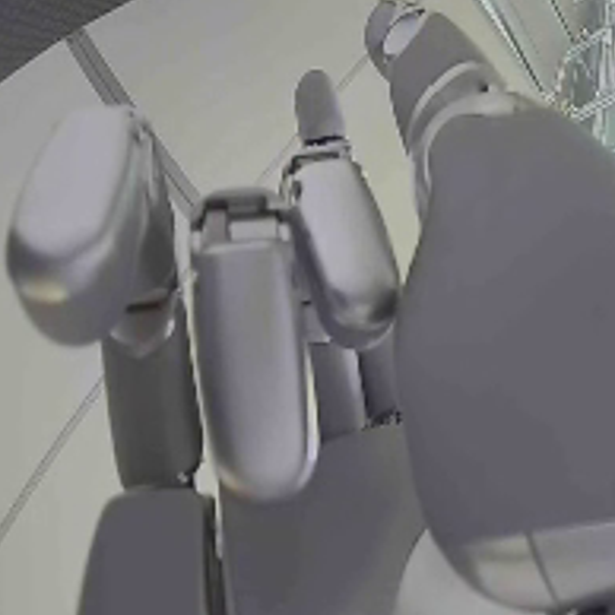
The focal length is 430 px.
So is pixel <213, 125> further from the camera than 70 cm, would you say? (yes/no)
yes
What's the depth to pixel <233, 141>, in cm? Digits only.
111.6
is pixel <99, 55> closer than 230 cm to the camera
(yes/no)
yes
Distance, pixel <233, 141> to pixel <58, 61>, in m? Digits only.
0.474
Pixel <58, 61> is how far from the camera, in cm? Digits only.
87.8
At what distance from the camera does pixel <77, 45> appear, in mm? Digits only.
886
